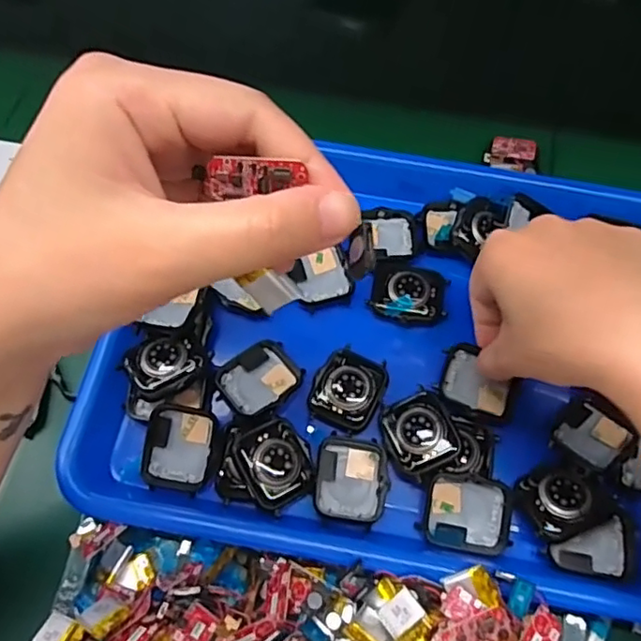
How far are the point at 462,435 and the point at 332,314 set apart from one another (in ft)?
0.335

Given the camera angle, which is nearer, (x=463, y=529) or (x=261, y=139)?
(x=261, y=139)

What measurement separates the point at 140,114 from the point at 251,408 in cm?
20.2

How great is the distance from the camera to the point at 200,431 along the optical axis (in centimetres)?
32.1

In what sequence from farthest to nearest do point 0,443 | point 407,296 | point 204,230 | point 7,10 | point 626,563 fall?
point 7,10
point 407,296
point 626,563
point 0,443
point 204,230

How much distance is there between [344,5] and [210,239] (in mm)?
994

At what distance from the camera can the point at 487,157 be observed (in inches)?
16.51

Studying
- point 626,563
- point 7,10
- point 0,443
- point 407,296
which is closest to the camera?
point 0,443

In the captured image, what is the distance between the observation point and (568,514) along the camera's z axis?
0.294 m

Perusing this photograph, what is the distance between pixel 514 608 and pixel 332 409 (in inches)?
5.04

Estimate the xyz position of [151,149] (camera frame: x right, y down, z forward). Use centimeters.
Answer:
(-4.3, -4.4, 15.4)

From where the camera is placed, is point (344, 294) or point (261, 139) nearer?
point (261, 139)

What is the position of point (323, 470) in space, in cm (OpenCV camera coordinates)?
(0.2, 7.8, 31.1)

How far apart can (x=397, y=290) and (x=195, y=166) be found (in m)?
0.201

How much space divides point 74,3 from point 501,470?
148.8cm

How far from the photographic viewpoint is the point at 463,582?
0.266 meters

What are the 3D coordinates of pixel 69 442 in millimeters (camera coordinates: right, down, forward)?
(-127, 62, 303)

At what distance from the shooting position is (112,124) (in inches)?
5.71

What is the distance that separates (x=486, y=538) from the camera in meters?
0.302

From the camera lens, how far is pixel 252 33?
1012mm

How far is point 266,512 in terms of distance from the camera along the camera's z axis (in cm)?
30.2

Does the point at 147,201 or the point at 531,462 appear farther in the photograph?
the point at 531,462

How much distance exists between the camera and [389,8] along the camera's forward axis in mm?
1011
